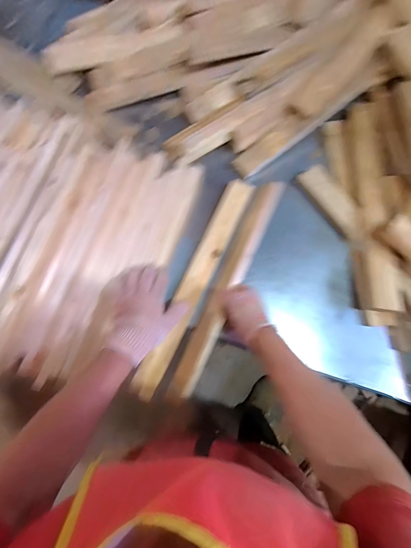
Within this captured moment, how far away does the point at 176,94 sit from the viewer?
69.6cm

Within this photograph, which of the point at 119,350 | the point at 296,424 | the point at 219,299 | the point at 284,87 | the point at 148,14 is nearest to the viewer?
the point at 296,424

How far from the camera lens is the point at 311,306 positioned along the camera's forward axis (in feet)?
2.027

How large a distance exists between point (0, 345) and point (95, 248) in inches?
9.54

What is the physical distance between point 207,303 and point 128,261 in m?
0.185

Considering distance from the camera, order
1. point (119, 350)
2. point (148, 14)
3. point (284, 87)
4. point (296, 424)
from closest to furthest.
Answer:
point (296, 424) < point (119, 350) < point (284, 87) < point (148, 14)

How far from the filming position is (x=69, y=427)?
0.352m

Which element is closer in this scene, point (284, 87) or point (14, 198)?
point (14, 198)

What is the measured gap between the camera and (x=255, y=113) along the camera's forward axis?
0.642m

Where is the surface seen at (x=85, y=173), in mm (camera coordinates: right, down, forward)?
(-255, -212, 578)

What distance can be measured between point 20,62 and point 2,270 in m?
0.610

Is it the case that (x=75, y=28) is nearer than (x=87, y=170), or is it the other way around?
(x=87, y=170)

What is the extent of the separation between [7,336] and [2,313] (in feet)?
0.150

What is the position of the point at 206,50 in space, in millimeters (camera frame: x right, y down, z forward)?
(2, -550, 670)

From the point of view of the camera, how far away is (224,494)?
210 millimetres

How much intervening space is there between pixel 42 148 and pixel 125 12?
457 mm

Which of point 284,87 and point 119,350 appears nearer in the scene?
point 119,350

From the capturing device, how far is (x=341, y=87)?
24.26 inches

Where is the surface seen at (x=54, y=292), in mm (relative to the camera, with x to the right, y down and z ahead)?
(-302, 38, 543)

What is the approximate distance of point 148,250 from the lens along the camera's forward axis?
0.561m

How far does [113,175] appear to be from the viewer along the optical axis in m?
0.601

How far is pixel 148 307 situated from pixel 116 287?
8.6 cm

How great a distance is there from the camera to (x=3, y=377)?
0.511 m
